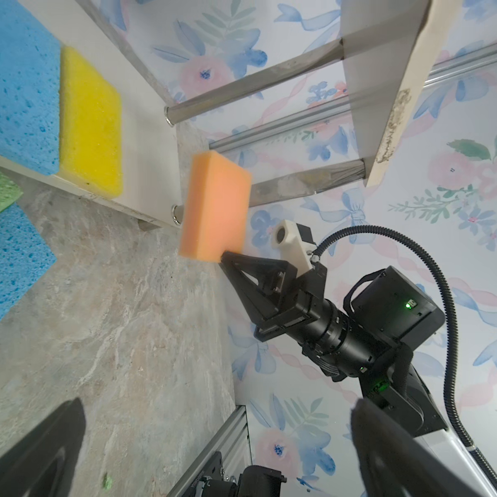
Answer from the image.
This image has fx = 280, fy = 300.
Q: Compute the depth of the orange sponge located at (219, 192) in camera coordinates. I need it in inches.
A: Approximately 11.5 in.
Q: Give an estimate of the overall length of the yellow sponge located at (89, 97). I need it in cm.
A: It's about 11.9 cm long.
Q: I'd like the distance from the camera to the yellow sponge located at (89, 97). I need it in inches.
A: It's 10.6 in away.
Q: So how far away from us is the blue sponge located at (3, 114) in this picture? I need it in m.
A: It's 0.195 m away.
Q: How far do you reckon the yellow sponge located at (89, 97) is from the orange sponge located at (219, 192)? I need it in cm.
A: Somewhere around 15.2 cm.
